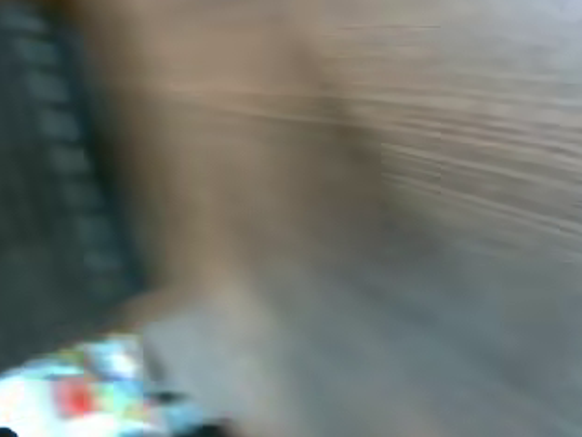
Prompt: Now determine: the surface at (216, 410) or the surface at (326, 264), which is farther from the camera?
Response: The surface at (216, 410).

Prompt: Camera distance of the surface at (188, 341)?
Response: About 65.9 cm.

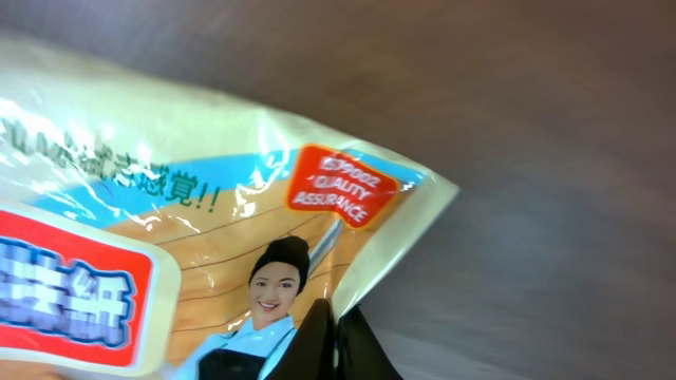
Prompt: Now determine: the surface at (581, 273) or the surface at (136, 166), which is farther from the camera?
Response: The surface at (581, 273).

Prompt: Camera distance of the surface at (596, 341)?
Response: About 15.8 cm.

